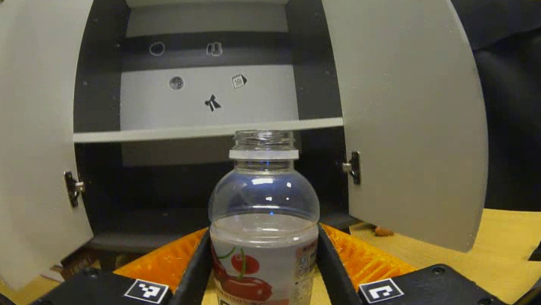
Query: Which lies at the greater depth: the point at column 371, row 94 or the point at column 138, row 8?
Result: point at column 138, row 8
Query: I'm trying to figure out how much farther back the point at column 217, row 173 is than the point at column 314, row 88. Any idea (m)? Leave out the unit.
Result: 0.086
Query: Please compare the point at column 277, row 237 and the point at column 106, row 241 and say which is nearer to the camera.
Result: point at column 277, row 237
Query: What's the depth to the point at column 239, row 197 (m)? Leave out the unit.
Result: 0.121
